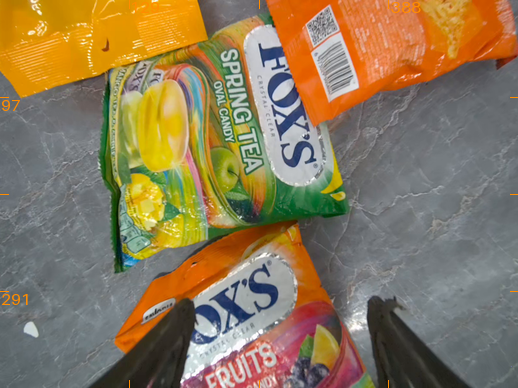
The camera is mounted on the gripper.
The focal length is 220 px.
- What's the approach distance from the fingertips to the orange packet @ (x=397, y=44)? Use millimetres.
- 80 mm
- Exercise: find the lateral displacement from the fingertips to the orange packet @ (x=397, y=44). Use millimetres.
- right by 67 mm
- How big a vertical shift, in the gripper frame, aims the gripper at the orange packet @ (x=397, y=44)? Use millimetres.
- up by 99 mm
